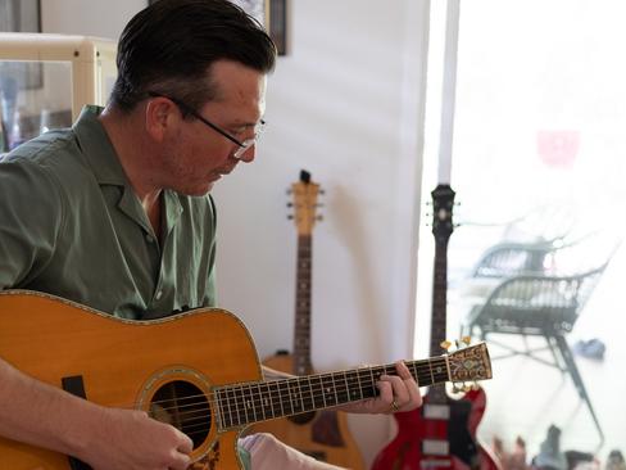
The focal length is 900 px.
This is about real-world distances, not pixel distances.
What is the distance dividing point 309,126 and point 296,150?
0.09m

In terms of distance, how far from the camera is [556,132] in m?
2.85

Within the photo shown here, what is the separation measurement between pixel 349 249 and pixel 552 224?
0.65 m

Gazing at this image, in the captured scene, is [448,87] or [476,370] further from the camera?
[448,87]

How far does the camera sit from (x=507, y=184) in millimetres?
2890

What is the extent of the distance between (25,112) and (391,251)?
4.00 ft

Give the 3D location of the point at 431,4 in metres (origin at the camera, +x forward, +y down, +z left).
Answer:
(2.75, -0.70, -0.36)

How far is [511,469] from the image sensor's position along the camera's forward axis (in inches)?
118

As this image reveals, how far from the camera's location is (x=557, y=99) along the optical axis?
2.82 m

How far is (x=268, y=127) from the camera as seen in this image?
281 centimetres

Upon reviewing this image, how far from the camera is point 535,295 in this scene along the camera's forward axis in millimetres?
2918

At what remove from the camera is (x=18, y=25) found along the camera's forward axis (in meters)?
2.71

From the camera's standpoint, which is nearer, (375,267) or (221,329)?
(221,329)

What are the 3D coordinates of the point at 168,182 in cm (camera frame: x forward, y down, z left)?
(153, -9, 25)

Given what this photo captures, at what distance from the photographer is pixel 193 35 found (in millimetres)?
1426

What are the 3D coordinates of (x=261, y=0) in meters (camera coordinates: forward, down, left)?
(2.72, -0.71, 0.16)

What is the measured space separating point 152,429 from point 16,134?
1135 mm

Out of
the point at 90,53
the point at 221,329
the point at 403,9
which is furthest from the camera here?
the point at 403,9

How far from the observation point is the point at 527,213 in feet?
9.51

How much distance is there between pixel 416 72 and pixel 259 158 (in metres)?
0.55

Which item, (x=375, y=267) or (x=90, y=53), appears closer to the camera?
(x=90, y=53)

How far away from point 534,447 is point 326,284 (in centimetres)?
88

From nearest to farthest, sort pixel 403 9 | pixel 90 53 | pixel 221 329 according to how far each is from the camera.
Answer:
1. pixel 221 329
2. pixel 90 53
3. pixel 403 9
